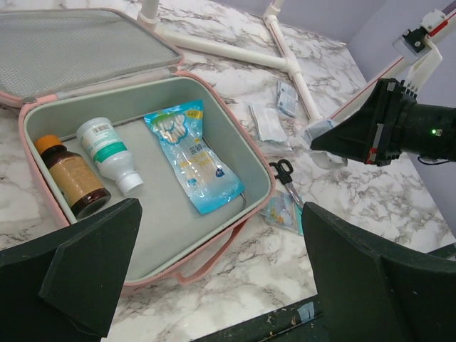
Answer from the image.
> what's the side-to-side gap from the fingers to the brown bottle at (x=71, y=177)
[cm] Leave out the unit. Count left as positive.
16.7
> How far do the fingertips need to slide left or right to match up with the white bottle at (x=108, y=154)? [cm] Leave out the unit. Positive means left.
14.0
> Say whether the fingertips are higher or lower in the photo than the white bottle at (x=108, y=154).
lower
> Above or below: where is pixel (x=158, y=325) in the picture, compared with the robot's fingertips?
below
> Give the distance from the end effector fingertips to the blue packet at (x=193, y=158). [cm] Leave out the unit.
28.0
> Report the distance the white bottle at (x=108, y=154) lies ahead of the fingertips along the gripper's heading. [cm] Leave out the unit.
15.3
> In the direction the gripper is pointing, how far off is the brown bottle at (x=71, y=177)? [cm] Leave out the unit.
11.1
